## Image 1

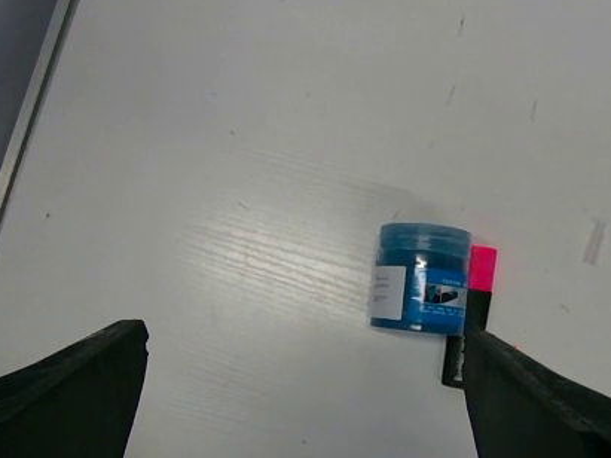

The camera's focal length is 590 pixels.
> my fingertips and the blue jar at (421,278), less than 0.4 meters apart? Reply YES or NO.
YES.
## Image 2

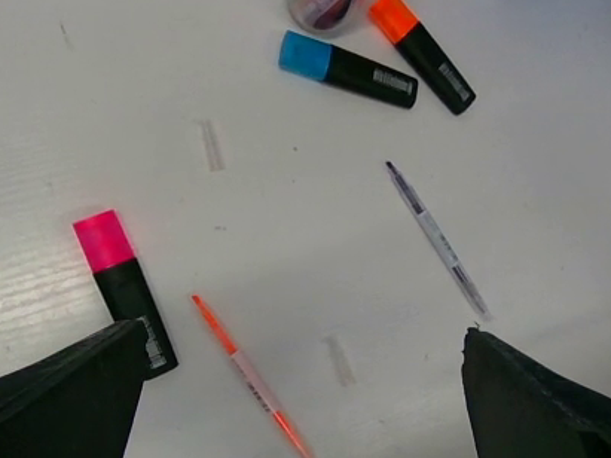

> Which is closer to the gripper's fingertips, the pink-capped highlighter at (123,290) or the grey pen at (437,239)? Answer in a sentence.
Out of the pink-capped highlighter at (123,290) and the grey pen at (437,239), the TCP is closer to the pink-capped highlighter.
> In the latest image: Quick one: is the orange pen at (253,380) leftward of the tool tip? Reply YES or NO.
YES.
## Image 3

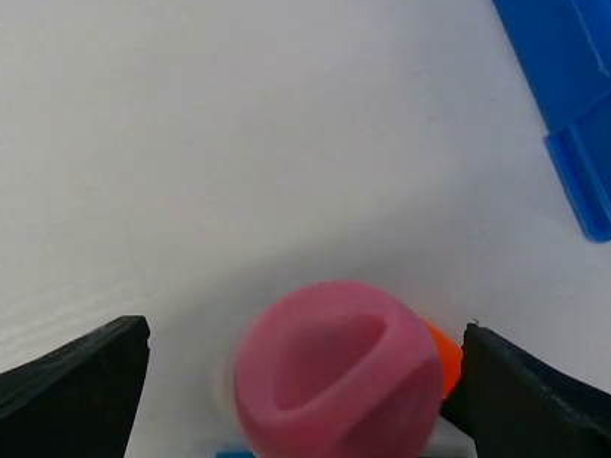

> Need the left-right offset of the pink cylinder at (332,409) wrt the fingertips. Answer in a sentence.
Measured left/right from the fingertips, the pink cylinder at (332,409) sits 0.008 meters right.
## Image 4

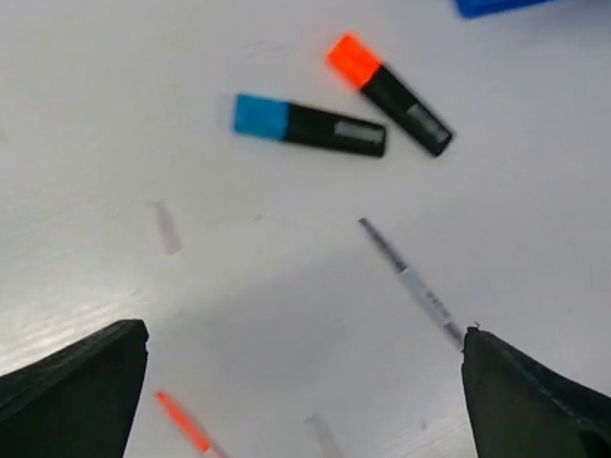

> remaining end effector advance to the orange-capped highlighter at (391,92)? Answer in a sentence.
Measured along the approach axis, the fingertips are short of the orange-capped highlighter at (391,92) by 0.269 meters.
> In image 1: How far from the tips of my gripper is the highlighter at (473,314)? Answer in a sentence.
The gap from the gripper tips to the highlighter at (473,314) is around 0.296 meters.
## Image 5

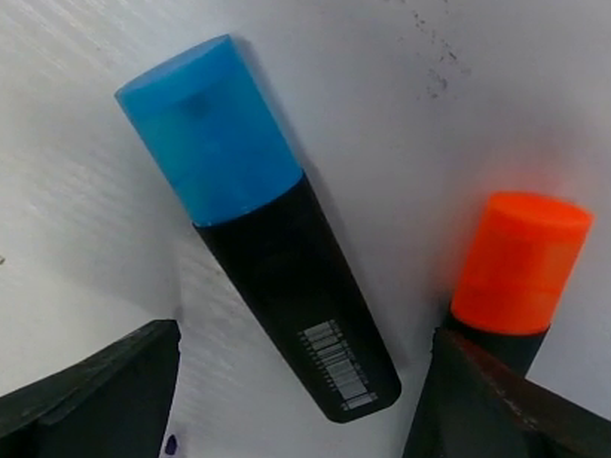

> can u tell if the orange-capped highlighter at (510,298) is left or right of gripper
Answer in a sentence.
To center on the orange-capped highlighter at (510,298), the arm must translate right.
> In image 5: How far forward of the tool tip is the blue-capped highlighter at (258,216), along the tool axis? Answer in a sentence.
The blue-capped highlighter at (258,216) lies ahead of the gripper tips, along the gripper axis, by 0.006 meters.
